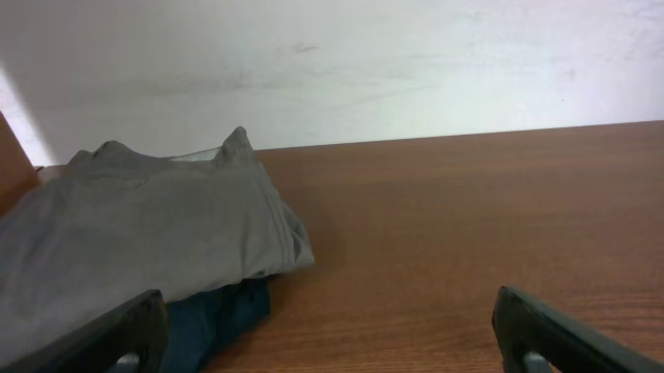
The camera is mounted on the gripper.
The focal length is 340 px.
[INFO] side offset from the gripper to the cloth near 143,223 (cm): 16 left
[INFO] tool-frame planar fingertip move to the navy garment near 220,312 (cm): 9 left and 13 down
[INFO] forward gap from fingertips along the gripper's axis to the cloth near 143,223 (cm): 17
